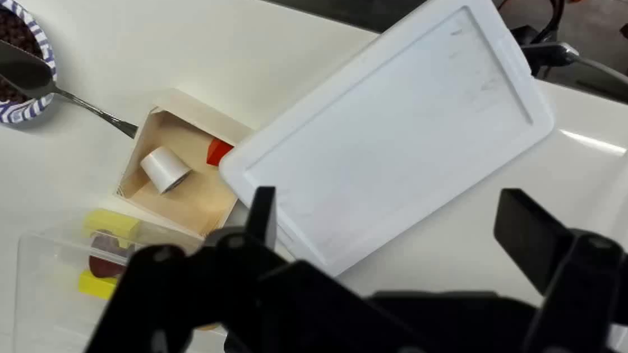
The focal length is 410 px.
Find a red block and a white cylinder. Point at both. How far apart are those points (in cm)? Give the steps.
Red block: at (219, 151), depth ≈ 48.0 cm
White cylinder: at (164, 169), depth ≈ 47.7 cm
Difference across the image ≈ 6.7 cm
Depth difference = 48.0 − 47.7 = 0.3 cm
Total distance = √(difference across the image² + depth difference²) = √(6.7² + 0.3²) = 6.7 cm
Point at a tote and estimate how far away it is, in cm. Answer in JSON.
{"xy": [52, 298], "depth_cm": 59.2}
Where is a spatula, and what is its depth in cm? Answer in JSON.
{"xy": [5, 60], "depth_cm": 45.6}
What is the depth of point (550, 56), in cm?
67.8
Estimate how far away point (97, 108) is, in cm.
50.5
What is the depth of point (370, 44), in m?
0.417
